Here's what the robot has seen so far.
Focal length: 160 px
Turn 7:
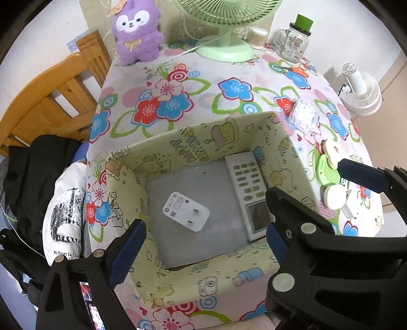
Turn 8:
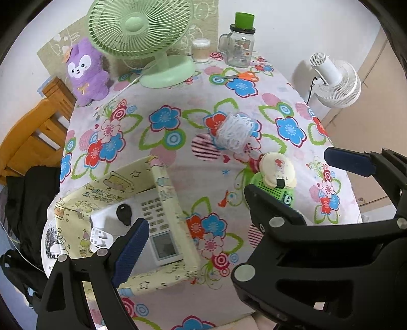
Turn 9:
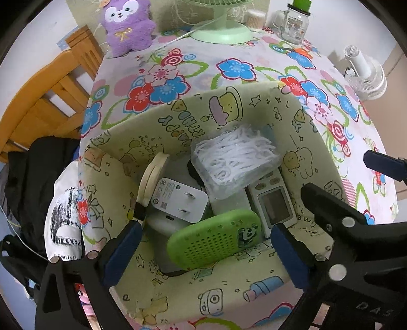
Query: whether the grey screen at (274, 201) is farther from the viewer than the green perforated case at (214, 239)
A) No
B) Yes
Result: B) Yes
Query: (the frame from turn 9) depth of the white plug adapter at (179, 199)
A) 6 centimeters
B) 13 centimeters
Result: B) 13 centimeters
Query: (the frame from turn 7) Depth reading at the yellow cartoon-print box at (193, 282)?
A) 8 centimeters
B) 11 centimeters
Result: B) 11 centimeters
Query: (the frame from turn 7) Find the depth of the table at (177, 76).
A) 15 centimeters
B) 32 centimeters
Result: B) 32 centimeters
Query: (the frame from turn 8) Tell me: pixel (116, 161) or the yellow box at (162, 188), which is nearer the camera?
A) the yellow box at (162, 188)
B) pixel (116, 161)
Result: A) the yellow box at (162, 188)
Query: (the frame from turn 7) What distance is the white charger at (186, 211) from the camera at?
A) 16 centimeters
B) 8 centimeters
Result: A) 16 centimeters
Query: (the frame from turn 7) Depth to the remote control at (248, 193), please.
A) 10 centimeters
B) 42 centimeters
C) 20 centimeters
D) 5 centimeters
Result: C) 20 centimeters
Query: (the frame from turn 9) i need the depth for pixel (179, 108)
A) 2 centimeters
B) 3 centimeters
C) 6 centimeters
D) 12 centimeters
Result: D) 12 centimeters
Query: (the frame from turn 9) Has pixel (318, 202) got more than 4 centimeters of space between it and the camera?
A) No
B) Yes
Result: B) Yes
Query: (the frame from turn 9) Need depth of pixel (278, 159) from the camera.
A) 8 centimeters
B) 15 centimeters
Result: B) 15 centimeters
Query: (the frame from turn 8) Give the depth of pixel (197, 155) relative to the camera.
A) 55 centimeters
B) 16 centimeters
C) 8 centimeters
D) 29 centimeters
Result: D) 29 centimeters
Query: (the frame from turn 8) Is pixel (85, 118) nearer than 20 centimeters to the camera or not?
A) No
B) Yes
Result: A) No
